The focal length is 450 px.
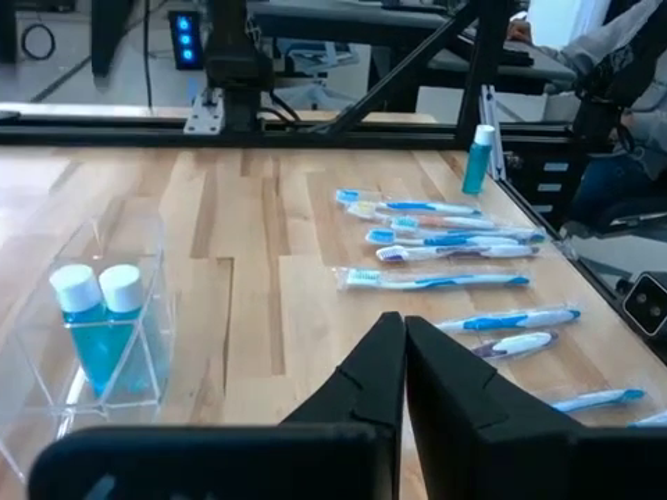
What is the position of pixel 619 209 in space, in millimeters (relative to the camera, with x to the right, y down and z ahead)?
(885, -127, 1333)

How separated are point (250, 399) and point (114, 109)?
630 mm

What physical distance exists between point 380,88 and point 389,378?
703 millimetres

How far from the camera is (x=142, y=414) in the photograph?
12.33 inches

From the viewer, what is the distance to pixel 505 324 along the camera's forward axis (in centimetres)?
39.7

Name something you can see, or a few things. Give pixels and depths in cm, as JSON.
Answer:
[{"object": "seated person", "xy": [666, 84], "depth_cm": 127.9}, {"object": "holder", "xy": [39, 403], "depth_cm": 31.6}]

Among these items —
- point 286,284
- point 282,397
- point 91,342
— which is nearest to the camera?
point 91,342

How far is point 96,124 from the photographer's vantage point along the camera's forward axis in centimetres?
69.8

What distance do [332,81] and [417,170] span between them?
114.28 inches

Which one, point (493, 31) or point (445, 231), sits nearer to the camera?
point (445, 231)

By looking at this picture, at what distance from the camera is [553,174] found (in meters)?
0.797

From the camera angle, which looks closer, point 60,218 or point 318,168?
point 60,218

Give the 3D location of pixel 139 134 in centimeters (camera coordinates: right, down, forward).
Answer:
(-27.9, -16.8, 66.9)

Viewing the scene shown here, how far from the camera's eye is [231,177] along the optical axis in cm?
61.2

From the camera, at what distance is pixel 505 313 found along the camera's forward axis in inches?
16.04

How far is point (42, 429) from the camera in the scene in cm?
30.0

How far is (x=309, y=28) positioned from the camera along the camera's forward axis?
0.985 meters

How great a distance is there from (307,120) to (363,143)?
128mm
